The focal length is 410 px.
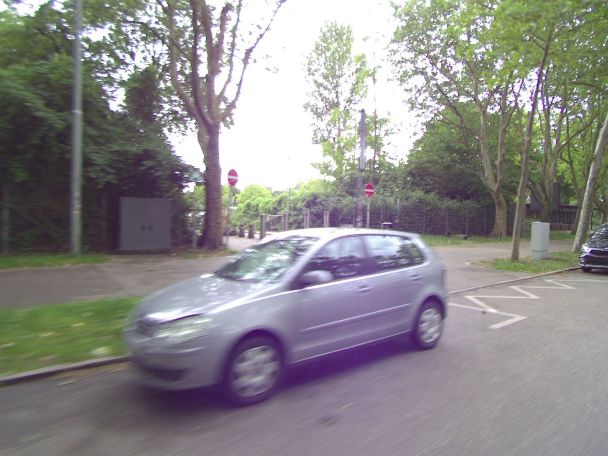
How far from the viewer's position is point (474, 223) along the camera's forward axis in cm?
2880

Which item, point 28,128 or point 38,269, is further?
point 28,128

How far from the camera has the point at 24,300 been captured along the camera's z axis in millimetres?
6680

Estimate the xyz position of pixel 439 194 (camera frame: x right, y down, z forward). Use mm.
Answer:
(9410, -2230, 27875)

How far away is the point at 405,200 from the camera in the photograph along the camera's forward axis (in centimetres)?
2434

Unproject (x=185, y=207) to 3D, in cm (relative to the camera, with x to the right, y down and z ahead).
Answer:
(-430, -75, 1502)

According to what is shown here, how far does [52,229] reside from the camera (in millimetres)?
12819

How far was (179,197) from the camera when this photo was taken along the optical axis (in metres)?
15.2

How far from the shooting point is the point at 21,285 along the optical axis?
26.0 feet

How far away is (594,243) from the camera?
489 inches

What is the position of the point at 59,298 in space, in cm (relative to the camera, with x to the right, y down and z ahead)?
(-412, 114, 706)

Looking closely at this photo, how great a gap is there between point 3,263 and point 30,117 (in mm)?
4424

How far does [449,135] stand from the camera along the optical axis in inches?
1022

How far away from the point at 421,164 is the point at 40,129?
2361cm

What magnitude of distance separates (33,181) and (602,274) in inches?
658

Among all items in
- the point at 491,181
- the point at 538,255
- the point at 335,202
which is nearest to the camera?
the point at 538,255

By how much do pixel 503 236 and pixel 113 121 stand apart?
23.6 metres

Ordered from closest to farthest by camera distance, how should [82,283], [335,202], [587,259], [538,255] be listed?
[82,283] → [587,259] → [538,255] → [335,202]

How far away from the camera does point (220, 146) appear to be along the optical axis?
14.2 metres

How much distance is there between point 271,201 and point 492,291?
2539 cm

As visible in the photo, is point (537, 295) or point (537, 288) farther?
point (537, 288)

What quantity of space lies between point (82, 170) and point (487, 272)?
488 inches

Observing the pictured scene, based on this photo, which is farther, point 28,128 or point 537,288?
point 28,128
